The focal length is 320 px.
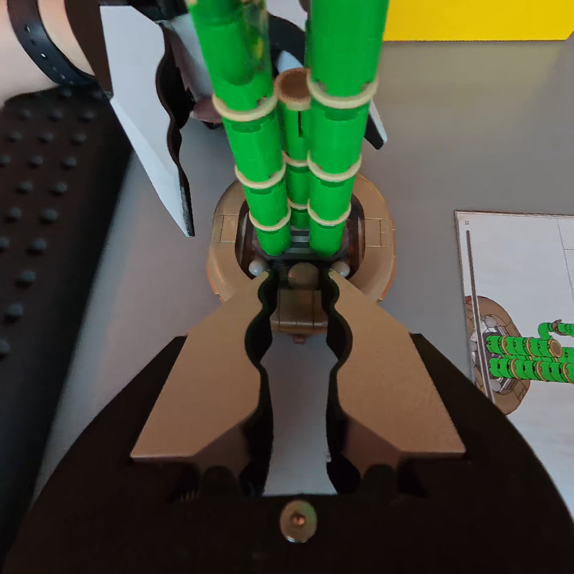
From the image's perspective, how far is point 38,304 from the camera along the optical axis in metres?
0.193

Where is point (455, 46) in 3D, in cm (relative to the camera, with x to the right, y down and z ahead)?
(15.1, -21.4, 28.4)

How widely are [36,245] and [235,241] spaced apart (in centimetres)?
13.8

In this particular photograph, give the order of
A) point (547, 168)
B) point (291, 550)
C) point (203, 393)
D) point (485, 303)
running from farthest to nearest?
point (547, 168) > point (485, 303) > point (203, 393) > point (291, 550)

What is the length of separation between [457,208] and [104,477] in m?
0.243

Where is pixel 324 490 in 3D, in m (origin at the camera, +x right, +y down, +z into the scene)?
(0.021, 0.109, 0.163)

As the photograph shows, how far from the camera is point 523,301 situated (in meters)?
0.193

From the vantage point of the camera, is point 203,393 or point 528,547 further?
point 203,393

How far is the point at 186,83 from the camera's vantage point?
211 millimetres

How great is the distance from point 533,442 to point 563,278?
108 millimetres

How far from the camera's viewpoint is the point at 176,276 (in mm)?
217

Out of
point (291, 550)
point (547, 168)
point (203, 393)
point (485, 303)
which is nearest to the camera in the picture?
point (291, 550)

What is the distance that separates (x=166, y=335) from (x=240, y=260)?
79mm

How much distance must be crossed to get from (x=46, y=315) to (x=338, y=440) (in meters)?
0.194

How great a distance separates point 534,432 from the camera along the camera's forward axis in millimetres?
162

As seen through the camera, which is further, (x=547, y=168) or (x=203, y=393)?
(x=547, y=168)

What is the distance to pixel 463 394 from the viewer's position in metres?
0.073

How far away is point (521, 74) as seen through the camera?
267 mm

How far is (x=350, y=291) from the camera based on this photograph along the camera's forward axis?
0.379ft

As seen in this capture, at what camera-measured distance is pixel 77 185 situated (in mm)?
223

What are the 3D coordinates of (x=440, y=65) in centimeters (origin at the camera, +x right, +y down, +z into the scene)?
(13.4, -19.1, 27.6)

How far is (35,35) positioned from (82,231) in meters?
0.129

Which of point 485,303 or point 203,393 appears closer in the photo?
point 203,393
